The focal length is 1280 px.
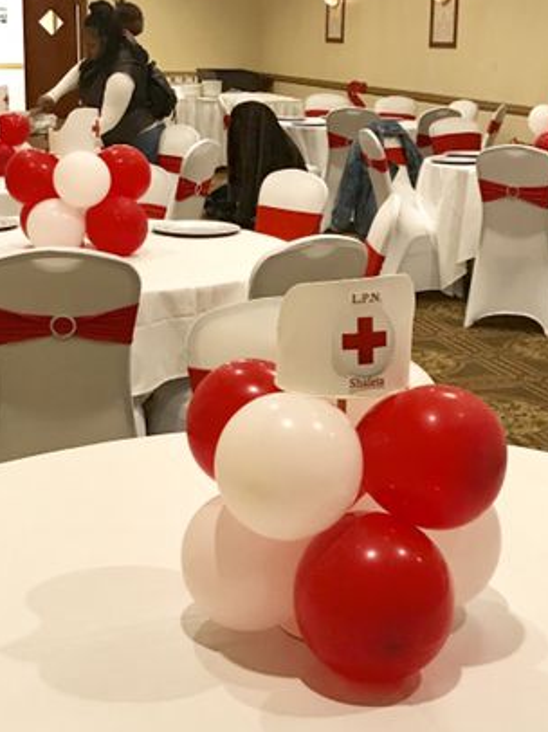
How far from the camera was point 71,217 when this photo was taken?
12.6ft

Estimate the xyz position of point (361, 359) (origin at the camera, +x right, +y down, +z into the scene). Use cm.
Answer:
(10, -1, 147)

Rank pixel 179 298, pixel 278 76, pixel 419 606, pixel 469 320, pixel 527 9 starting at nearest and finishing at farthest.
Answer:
1. pixel 419 606
2. pixel 179 298
3. pixel 469 320
4. pixel 527 9
5. pixel 278 76

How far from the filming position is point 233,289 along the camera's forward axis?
3.74m

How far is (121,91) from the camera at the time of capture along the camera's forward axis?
6.67 meters

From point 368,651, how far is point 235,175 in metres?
7.27

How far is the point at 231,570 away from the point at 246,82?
638 inches

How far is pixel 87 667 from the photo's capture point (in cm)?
147

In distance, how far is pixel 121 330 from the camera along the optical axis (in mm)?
3351

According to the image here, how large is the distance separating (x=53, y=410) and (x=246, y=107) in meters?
5.29

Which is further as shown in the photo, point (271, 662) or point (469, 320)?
point (469, 320)

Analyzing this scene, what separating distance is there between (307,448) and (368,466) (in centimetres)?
11

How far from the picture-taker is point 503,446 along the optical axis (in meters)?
1.45

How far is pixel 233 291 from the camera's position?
12.3 ft

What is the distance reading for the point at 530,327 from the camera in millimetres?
6858

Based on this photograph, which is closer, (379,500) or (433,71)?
(379,500)

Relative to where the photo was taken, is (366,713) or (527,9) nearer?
(366,713)

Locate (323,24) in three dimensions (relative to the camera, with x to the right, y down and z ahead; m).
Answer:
(0.60, -4.13, 15.39)

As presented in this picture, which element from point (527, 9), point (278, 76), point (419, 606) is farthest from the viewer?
point (278, 76)

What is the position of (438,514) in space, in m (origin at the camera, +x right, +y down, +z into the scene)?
(0.18, 0.17, 1.42)

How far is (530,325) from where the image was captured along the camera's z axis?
6.90 metres

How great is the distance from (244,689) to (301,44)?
15.4 metres

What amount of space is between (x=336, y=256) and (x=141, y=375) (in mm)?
668
